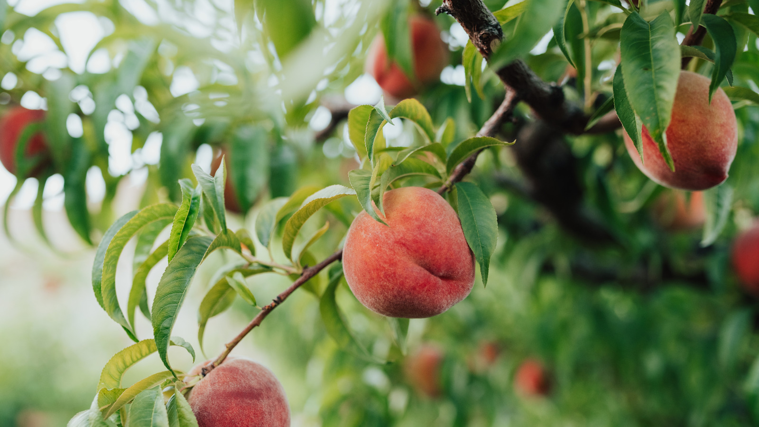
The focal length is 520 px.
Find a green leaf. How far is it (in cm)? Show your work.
Pixel: (651, 72)
Edge pixels: (636, 13), (670, 168)
Size in pixels = √((670 − 636)² + (168 − 13)²) = 159 px
Physical size ≈ 9.5 cm
Depth = focal length × physical size ÷ size in pixels = 520 × 9.5 ÷ 159 = 31.1 cm
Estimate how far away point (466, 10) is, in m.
0.341
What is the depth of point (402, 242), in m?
0.348
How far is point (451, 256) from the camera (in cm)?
35.5
